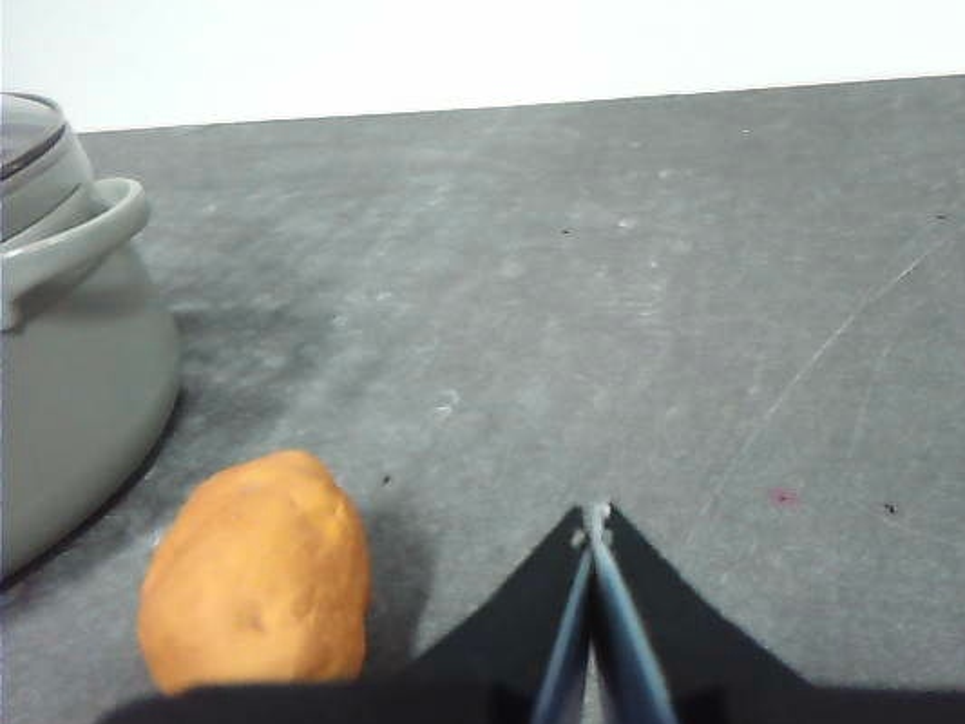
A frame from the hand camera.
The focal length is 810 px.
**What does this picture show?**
It shows a lumpy orange, potato-like object and part of a pale pot on a scuffed grey surface, with my gripper at the bottom.

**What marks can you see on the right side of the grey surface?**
There is a long, pale diagonal scratch, along with a small red spot and a few dark specks.

**In the robot's wrist image, does the tool tip move up or down to aim at the potato located at <257, 569>?**
Head down to aim at the potato located at <257, 569>.

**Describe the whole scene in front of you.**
A worn grey surface stretches back to a bright white background. On the left sits a pale grey-green pot with a looped handle and what looks like a clear lid, and nearer to me is a lumpy orange object resembling a potato. My dark gripper fingers reach in from the bottom edge.

